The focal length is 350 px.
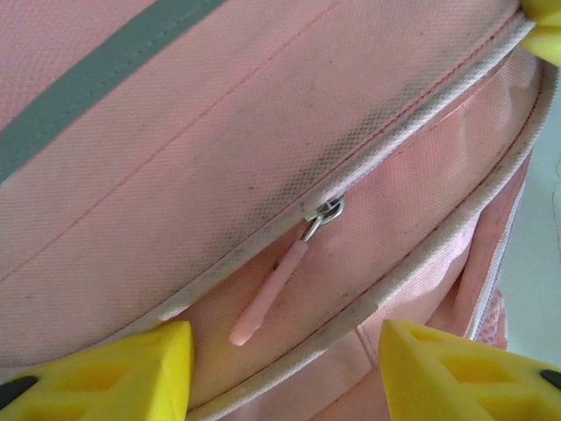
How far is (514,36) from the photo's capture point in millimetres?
77

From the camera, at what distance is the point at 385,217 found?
9.6 cm

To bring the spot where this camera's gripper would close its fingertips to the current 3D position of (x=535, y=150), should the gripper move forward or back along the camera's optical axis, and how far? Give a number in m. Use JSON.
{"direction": "forward", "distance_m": 0.194}

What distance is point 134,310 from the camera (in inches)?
3.33

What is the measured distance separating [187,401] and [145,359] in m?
0.027

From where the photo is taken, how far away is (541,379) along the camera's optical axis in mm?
61

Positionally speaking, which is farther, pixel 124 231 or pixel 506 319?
pixel 506 319

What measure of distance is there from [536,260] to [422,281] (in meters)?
0.205

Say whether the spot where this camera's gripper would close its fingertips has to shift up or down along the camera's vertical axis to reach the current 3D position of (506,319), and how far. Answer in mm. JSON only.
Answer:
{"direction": "down", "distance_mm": 42}

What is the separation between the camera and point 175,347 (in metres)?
0.080

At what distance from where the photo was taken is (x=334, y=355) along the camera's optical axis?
10.9 centimetres

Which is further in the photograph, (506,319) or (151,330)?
(506,319)

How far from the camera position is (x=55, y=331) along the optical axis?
8.3 centimetres

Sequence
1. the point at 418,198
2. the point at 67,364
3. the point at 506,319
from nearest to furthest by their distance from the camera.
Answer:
the point at 67,364 < the point at 418,198 < the point at 506,319

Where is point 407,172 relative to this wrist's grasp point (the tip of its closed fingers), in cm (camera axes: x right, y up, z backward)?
(3.4, 4.5, -0.3)

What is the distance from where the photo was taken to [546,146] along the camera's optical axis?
293mm

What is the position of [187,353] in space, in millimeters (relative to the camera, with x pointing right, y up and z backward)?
(-24, -37, -87)

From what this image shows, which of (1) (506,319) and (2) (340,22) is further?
(1) (506,319)

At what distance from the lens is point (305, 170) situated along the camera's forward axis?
0.083m

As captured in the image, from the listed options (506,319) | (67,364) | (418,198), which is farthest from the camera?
(506,319)

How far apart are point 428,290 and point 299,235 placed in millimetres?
57

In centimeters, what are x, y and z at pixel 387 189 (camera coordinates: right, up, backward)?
(3.0, 0.5, -9.6)

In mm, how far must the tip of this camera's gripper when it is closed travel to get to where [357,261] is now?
28

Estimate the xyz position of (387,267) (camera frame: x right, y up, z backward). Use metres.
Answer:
(0.029, -0.016, -0.095)

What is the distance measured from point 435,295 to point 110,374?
0.104 meters

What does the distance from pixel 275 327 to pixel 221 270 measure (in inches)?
0.94

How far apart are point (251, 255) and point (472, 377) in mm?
54
